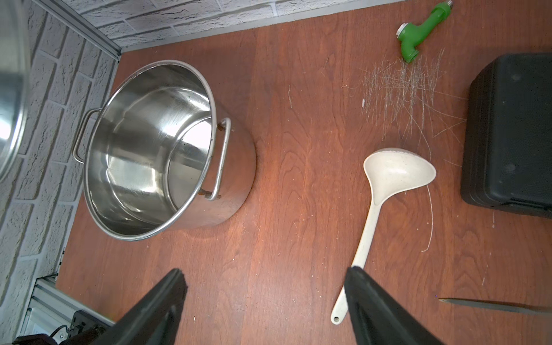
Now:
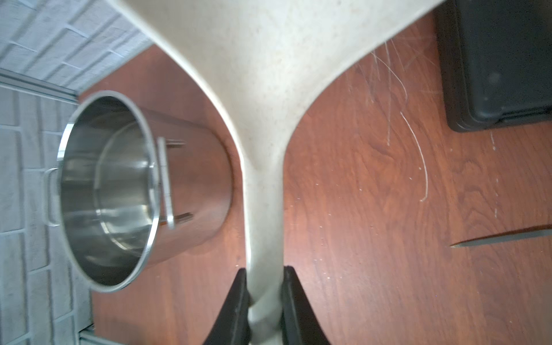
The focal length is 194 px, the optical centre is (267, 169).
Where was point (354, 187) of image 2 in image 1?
[365, 220]
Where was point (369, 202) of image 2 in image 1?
[376, 238]
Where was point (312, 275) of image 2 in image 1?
[306, 290]
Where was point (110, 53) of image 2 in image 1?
[169, 28]
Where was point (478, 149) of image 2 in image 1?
[480, 222]
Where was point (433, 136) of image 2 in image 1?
[445, 199]
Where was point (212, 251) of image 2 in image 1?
[212, 238]
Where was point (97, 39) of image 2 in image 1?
[165, 12]
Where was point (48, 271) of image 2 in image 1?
[32, 205]
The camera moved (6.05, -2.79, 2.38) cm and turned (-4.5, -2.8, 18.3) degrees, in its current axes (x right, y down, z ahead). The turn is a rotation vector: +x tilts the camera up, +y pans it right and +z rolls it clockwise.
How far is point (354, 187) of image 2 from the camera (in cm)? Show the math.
Match in image 1: (365, 220)
Lens distortion: small
Corrected for the turn = (365, 220) rotated by (4.5, 2.8, -18.3) degrees = (385, 170)
Disparity in x = 385 − 354 = 31 px
Pixels from centre = 385 − 267 = 118 px
Depth = (focal length × move right − pixels from centre × move ahead) ÷ disparity = (194 × 6.05 − 118 × 2.38) ÷ 31 = (1173.7 − 280.84) ÷ 31 = 892.86 ÷ 31 = 28.8 cm
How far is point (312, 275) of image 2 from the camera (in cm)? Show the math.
Match in image 1: (306, 290)
Lens distortion: small, but non-square pixels can throw off triangulation
Estimated depth ≈ 31.5 cm
